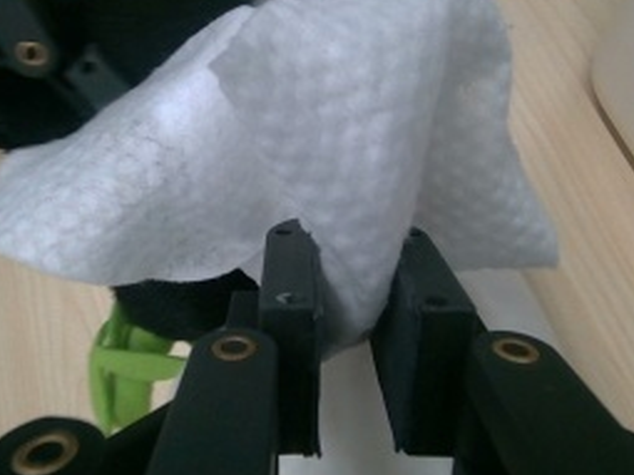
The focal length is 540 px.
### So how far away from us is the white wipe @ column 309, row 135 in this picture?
That's 80mm.

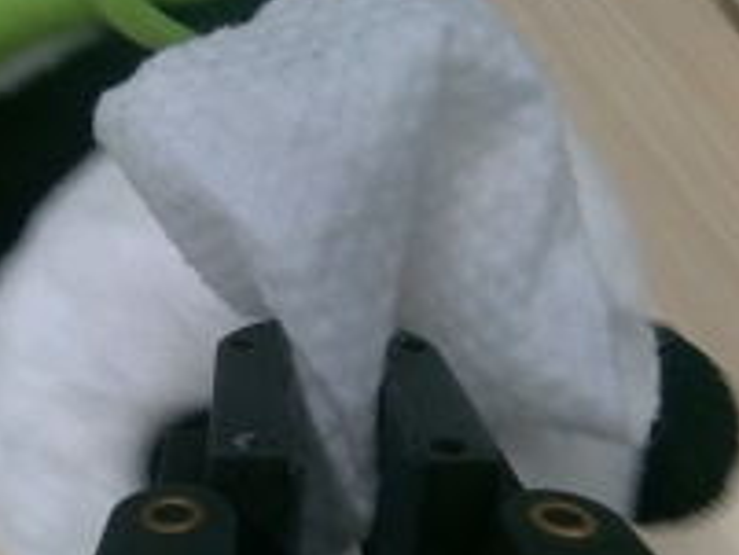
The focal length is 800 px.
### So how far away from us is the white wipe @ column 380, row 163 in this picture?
That's 90mm.

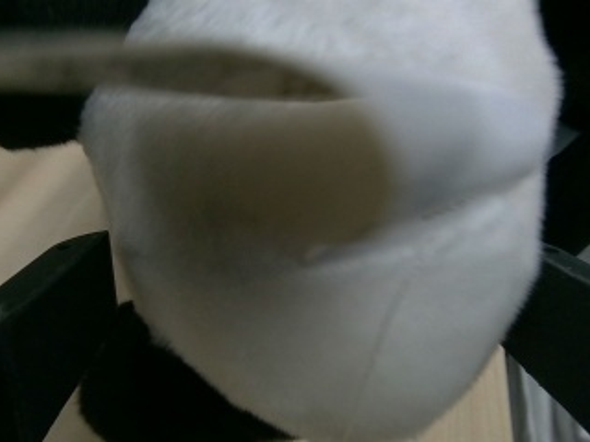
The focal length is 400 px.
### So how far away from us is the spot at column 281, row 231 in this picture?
That's 65mm.

